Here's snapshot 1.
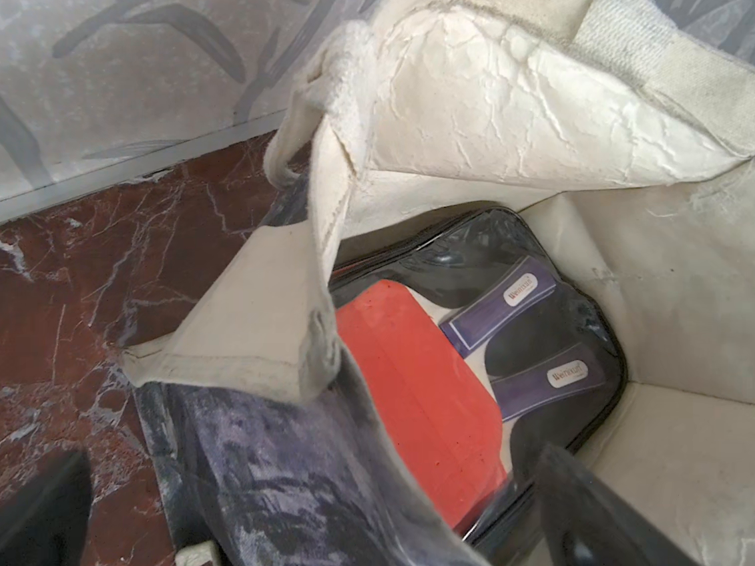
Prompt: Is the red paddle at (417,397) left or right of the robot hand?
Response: right

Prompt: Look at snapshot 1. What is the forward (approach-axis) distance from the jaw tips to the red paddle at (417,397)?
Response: approx. 0.149 meters

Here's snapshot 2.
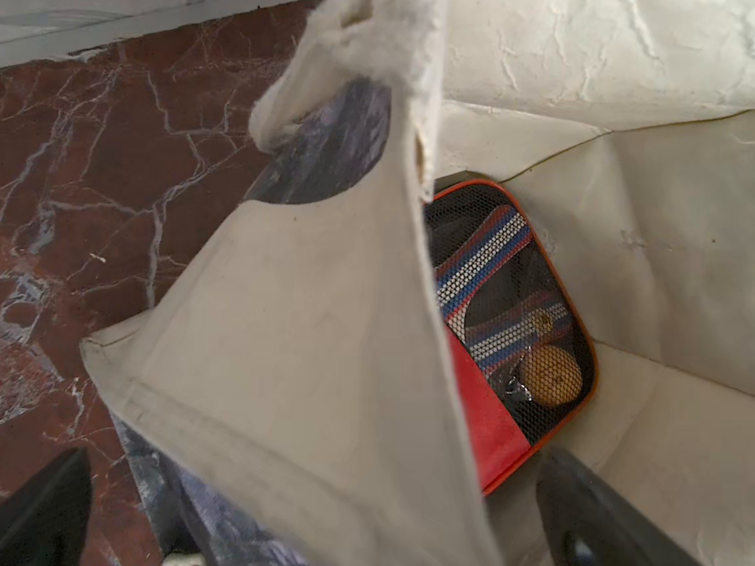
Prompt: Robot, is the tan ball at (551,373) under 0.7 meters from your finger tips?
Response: yes

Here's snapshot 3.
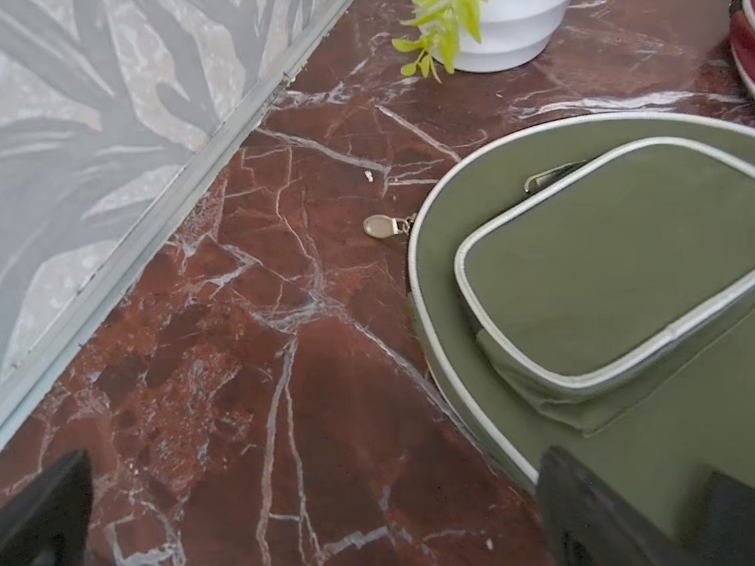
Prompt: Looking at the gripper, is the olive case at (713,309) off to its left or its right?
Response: right

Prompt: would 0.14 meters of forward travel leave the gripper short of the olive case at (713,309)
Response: no

